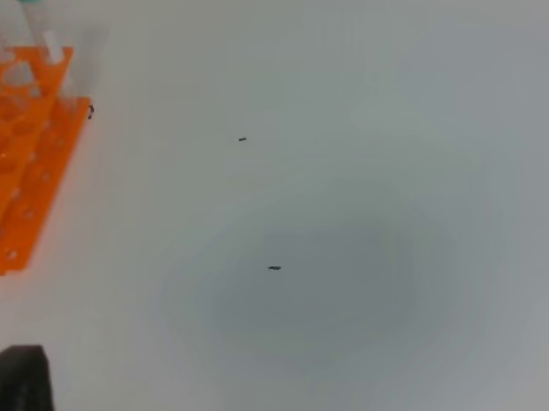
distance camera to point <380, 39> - 635 millimeters
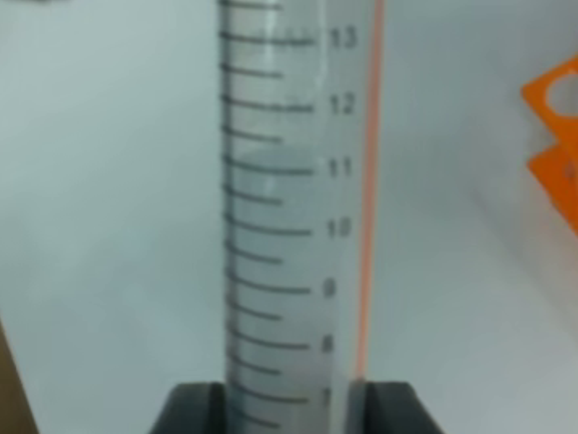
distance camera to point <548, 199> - 376 millimeters
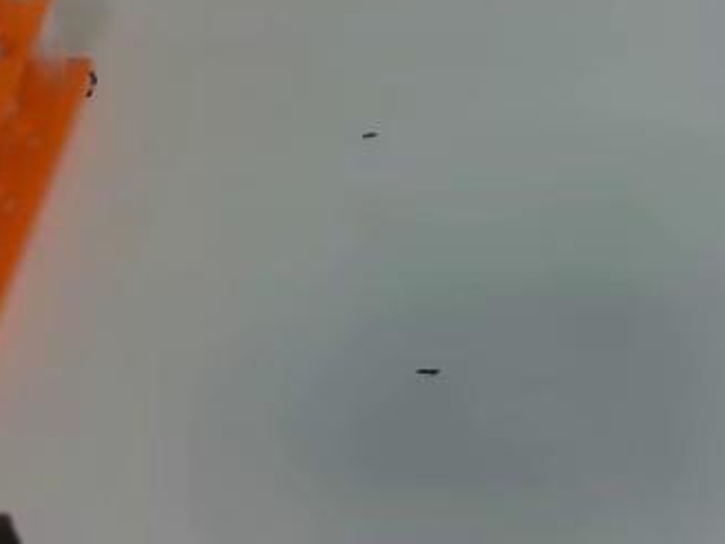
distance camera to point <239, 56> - 596 millimeters
